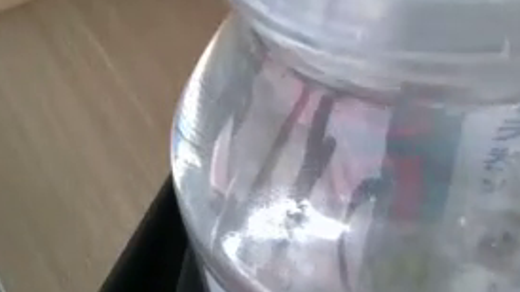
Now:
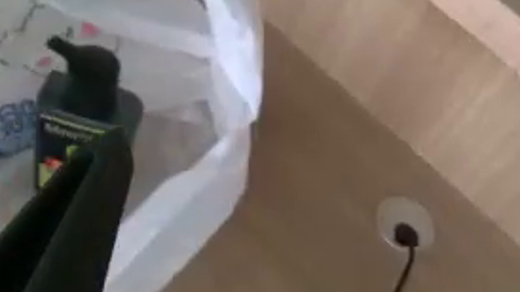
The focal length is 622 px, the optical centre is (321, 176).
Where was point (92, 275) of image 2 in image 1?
on the gripper
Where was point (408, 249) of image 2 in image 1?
out of view
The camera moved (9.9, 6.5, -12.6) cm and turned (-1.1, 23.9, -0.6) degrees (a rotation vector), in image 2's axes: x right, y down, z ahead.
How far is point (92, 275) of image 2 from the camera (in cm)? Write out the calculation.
Match in image 1: it moves with the camera, so can't triangulate
Estimated depth ≈ 10.2 cm
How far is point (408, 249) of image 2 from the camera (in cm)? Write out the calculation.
Match in image 1: out of view, so can't triangulate
Estimated depth ≈ 53.7 cm
